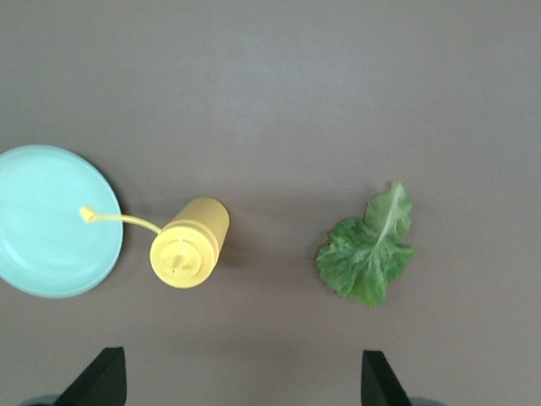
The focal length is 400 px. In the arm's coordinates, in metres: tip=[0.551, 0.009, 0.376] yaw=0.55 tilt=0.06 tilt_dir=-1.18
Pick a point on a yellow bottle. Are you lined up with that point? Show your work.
Yellow bottle: pixel (185, 250)
Where the gripper would land: (266, 208)
Error right in the image ≈ -0.073 m
Error up in the image ≈ -0.012 m
Image right, in the arm's axes = (cos(yaw), sin(yaw)) = (cos(0.55), sin(0.55)) = (0.853, 0.523)
Image up, in the arm's axes = (-sin(yaw), cos(yaw)) = (-0.523, 0.853)
Move = error right * image right + error up * image up = -0.073 * (0.853, 0.523) + (-0.012) * (-0.523, 0.853) = (-0.056, -0.048) m
Target = tip + move = (0.551, 0.009) + (-0.056, -0.048) = (0.495, -0.039) m
Distance to move = sqrt((-0.056)^2 + (-0.048)^2) = 0.074 m
Lined up (within 0.02 m)? 0.074 >= 0.02, so no
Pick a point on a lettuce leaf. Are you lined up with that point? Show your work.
Lettuce leaf: pixel (362, 258)
Where the gripper would land: (266, 208)
Error right in the image ≈ 0.125 m
Error up in the image ≈ -0.065 m
Image right, in the arm's axes = (cos(yaw), sin(yaw)) = (cos(0.55), sin(0.55)) = (0.853, 0.523)
Image up, in the arm's axes = (-sin(yaw), cos(yaw)) = (-0.523, 0.853)
Move = error right * image right + error up * image up = 0.125 * (0.853, 0.523) + (-0.065) * (-0.523, 0.853) = (0.141, 0.010) m
Target = tip + move = (0.551, 0.009) + (0.141, 0.010) = (0.692, 0.019) m
Distance to move = sqrt(0.141^2 + 0.010^2) = 0.141 m
Lined up (within 0.02 m)? 0.141 >= 0.02, so no
